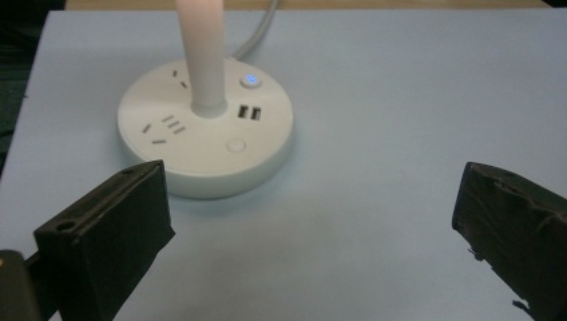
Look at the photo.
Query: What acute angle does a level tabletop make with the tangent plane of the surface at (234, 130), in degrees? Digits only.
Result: 2
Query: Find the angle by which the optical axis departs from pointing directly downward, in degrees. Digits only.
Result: 37
